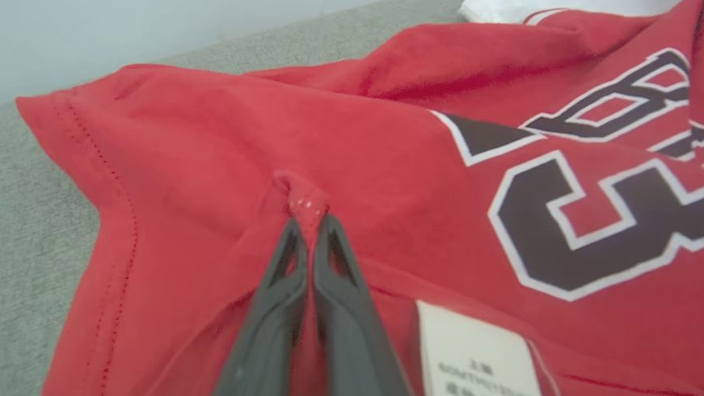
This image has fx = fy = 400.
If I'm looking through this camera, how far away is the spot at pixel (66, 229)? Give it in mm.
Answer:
132 mm
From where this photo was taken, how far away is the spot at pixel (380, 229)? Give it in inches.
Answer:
5.5 in
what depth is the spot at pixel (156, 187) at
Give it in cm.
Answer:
14.9 cm
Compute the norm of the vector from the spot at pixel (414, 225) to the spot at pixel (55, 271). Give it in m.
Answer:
0.126 m
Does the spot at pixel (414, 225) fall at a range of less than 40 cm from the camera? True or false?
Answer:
true
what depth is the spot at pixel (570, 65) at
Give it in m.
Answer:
0.194 m
